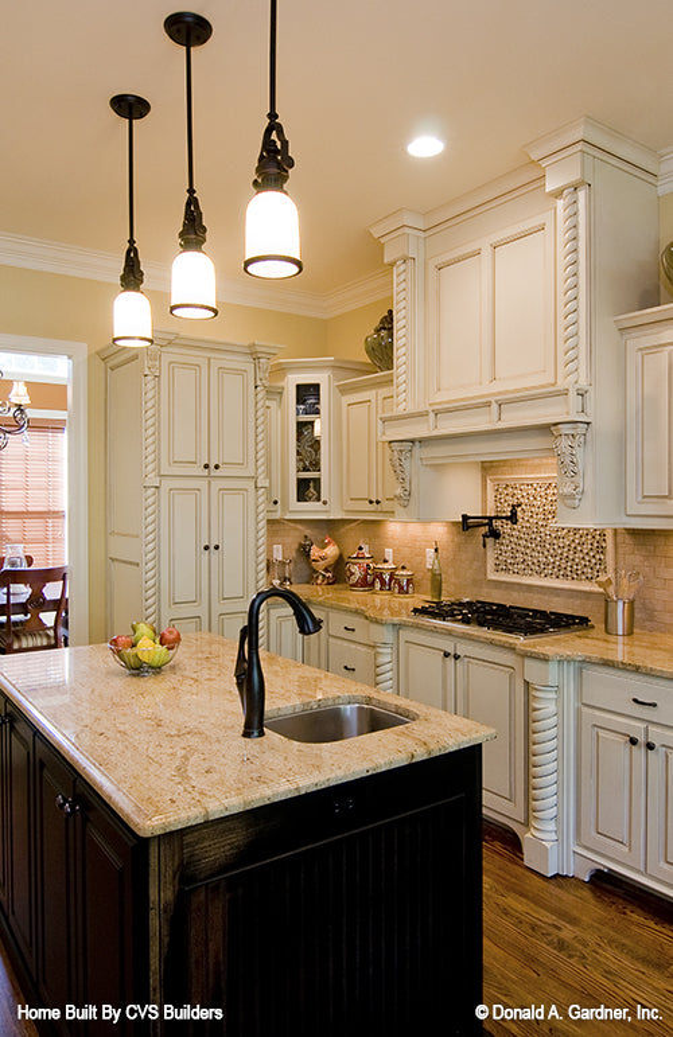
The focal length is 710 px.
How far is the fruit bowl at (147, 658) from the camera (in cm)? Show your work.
Opposite edges: (112, 655), (176, 650)
Real size ≈ 21.9 cm
Size in pixels = sqrt((176 - 112)^2 + (655 - 650)^2) = 64 px
Depth = focal length * real size / size in pixels = 710 * 21.9 / 64 = 243.0 cm
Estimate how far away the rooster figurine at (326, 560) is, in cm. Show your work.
Opposite edges: (327, 536), (327, 585)
Real size ≈ 34.5 cm
Size in pixels = 585 - 536 = 49 px
Depth = focal length * real size / size in pixels = 710 * 34.5 / 49 = 499.9 cm
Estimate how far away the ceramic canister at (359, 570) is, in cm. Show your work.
Opposite edges: (360, 544), (359, 590)
Real size ≈ 29.8 cm
Size in pixels = sqrt((360 - 359)^2 + (590 - 544)^2) = 46 px
Depth = focal length * real size / size in pixels = 710 * 29.8 / 46 = 460.0 cm
